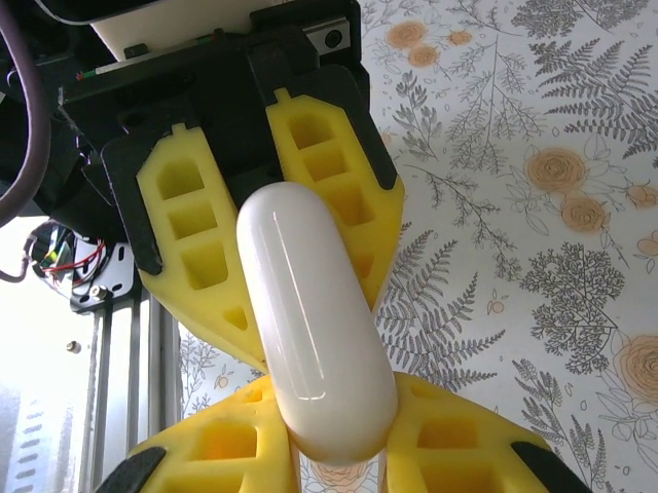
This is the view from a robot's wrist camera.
Find the distance between the point at x=402, y=129 and the camera. Use centimetres. Round it.
Answer:
36 centimetres
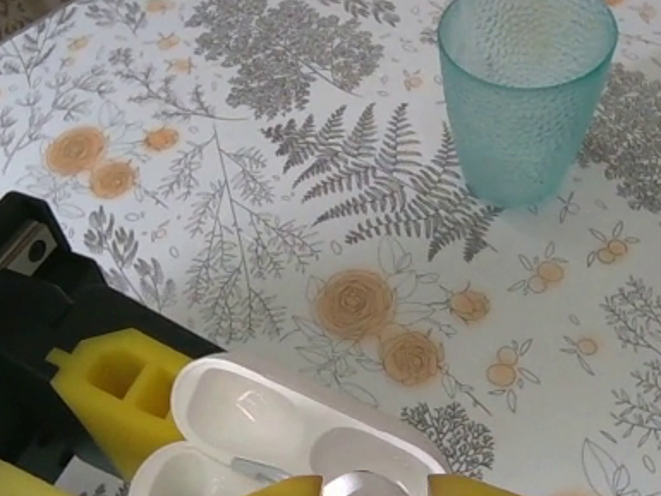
Find the distance between the point at x=412, y=368 and the camera. Use centimetres. Round it.
Answer:
31 centimetres
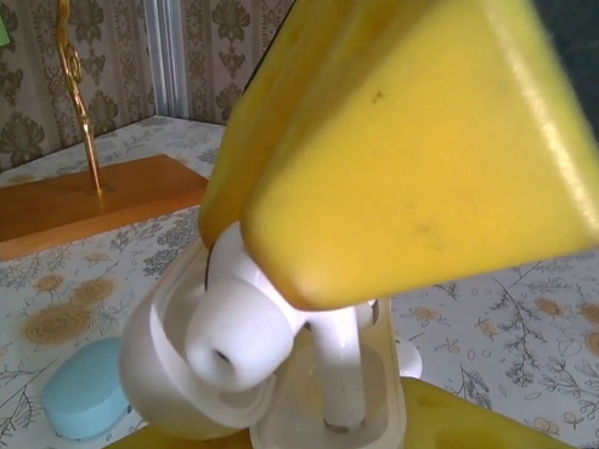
Find the distance between the point at x=38, y=445 and the camera. Use centimetres. Round it.
Answer:
25 centimetres
